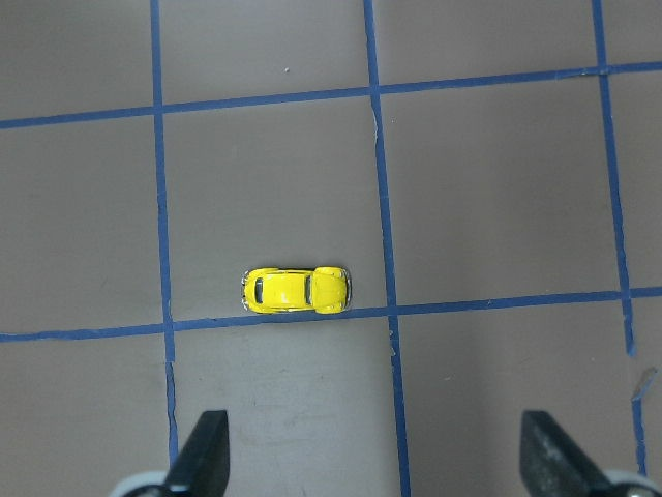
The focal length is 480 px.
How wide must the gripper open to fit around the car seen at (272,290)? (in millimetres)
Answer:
~40 mm
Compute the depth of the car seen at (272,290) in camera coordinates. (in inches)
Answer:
~18.7 in
